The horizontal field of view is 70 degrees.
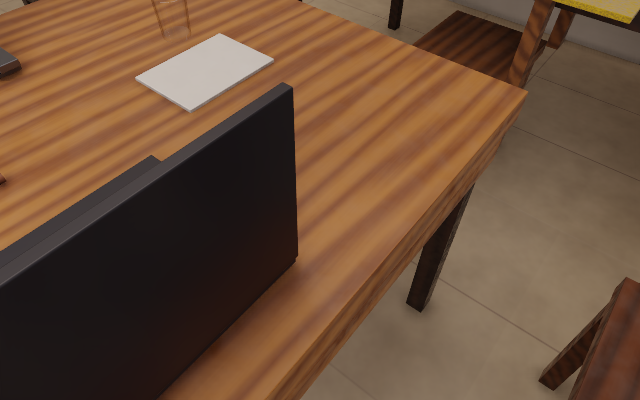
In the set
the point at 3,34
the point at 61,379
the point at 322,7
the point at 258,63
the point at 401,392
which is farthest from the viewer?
the point at 322,7

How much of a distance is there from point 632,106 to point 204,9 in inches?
79.59

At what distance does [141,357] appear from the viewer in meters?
0.42

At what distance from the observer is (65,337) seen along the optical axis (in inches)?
13.06

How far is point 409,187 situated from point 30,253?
533 mm

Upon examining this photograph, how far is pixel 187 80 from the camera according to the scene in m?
0.88

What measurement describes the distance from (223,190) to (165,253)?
0.07m

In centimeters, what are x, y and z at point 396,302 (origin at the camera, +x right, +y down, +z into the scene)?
(23.9, 32.0, 144.1)

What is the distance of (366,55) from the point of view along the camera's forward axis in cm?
96.0

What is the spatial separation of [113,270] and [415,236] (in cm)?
47.2

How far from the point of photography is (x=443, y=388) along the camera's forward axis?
126.8 cm

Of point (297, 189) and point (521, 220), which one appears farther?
point (521, 220)

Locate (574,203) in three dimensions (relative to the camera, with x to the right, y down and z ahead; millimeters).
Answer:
(956, 13, 1731)

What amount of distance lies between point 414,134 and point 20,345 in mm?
644

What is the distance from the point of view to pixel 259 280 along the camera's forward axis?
1.778 ft

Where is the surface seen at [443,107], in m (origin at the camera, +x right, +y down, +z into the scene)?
(0.227, -0.170, 0.847)

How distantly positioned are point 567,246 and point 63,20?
64.56 inches

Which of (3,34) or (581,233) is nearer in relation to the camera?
(3,34)

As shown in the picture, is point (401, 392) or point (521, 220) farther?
point (521, 220)

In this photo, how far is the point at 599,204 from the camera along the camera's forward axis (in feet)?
5.68

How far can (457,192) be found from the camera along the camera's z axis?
0.80 metres

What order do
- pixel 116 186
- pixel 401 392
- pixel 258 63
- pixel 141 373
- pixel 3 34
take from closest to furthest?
1. pixel 141 373
2. pixel 116 186
3. pixel 258 63
4. pixel 3 34
5. pixel 401 392

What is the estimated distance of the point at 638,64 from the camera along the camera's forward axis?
2382 millimetres
